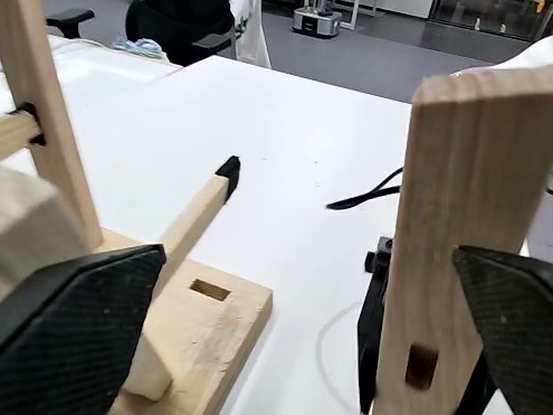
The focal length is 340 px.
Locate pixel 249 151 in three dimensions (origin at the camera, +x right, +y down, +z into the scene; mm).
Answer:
(-40, -86, 536)

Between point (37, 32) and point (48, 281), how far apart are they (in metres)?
0.214

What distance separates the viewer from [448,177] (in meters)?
0.096

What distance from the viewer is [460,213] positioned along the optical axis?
9.9 centimetres

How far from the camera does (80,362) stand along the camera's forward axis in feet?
0.211

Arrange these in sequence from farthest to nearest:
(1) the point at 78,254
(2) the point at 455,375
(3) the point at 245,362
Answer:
1. (3) the point at 245,362
2. (2) the point at 455,375
3. (1) the point at 78,254

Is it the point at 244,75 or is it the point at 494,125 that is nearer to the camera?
the point at 494,125

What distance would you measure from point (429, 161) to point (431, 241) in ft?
0.090

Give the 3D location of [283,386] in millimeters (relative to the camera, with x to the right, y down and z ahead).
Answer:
(5, 140, 257)

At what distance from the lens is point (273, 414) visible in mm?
241

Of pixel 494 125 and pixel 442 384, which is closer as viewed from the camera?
pixel 494 125

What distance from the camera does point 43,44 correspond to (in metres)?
0.223

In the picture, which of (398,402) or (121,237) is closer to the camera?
(398,402)

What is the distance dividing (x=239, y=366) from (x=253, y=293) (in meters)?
0.059

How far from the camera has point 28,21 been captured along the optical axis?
0.211 metres

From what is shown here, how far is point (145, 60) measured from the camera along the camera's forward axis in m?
0.822

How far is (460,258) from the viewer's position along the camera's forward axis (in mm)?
86

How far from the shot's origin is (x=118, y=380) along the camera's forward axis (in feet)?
0.253

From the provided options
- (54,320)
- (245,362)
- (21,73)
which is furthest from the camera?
(245,362)

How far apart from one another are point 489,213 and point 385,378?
0.091m

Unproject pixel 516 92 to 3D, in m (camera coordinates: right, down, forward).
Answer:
(0.054, -0.026, 0.074)

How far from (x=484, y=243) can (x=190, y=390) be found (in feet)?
0.698

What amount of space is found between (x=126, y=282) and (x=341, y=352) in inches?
9.56
